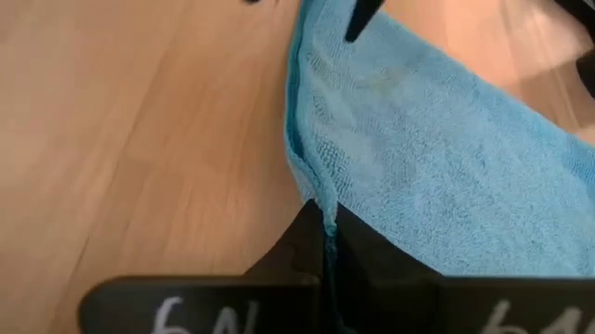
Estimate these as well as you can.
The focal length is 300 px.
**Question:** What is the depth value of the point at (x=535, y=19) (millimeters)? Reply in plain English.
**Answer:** The z-distance from the camera to the point at (x=535, y=19) is 364 millimeters.

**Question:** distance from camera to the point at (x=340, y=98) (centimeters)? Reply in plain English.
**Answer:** The point at (x=340, y=98) lies at roughly 16.4 centimeters from the camera.

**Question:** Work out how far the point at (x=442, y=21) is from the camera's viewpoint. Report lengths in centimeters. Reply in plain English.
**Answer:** The camera sees the point at (x=442, y=21) at a depth of 25.2 centimeters.

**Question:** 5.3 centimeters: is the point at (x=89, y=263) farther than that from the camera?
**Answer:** Yes

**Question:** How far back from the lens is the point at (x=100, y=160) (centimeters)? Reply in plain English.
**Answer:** The distance from the camera to the point at (x=100, y=160) is 10.2 centimeters.

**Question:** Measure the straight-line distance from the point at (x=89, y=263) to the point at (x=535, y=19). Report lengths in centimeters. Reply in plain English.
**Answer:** Measured in 3D, the distance from the point at (x=89, y=263) to the point at (x=535, y=19) is 49.4 centimeters.

